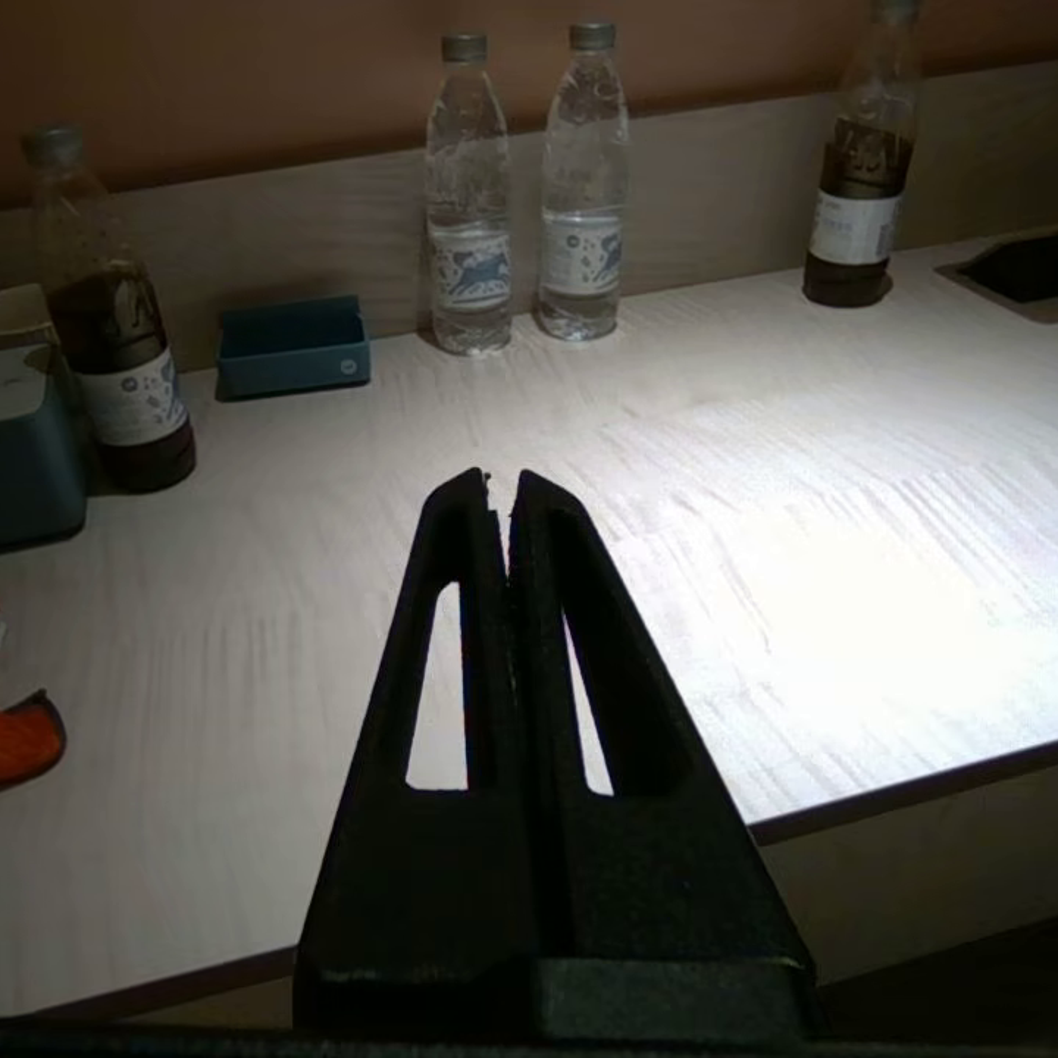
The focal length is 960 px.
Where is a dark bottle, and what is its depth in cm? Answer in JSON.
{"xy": [100, 296], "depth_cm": 56.5}
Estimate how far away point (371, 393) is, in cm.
73.4
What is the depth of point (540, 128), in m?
0.752
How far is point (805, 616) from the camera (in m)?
0.498
